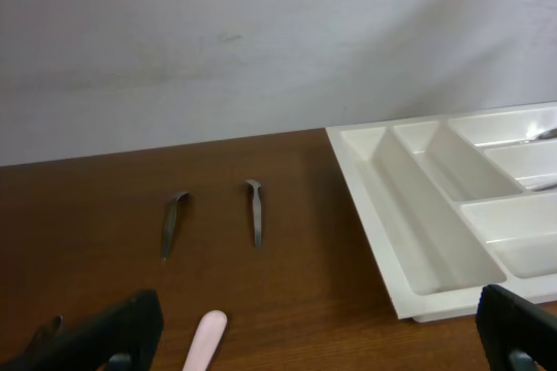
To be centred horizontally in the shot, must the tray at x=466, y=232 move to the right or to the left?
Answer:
left
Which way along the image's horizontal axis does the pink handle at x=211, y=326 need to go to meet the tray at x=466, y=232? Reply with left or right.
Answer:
right
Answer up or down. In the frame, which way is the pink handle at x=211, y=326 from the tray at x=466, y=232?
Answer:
down
